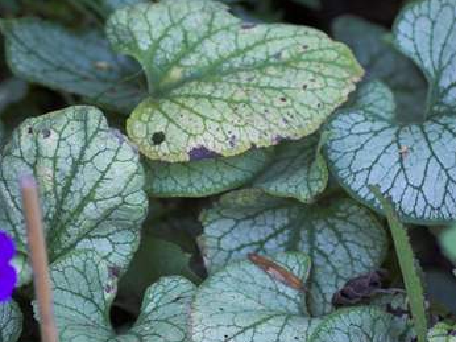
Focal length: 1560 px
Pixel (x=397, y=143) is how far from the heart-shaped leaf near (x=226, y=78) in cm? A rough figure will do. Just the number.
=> 11
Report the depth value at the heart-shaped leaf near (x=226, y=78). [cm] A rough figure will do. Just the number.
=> 89
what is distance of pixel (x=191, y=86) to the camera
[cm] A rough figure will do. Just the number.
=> 89
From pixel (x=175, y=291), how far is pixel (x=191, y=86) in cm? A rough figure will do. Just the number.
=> 13
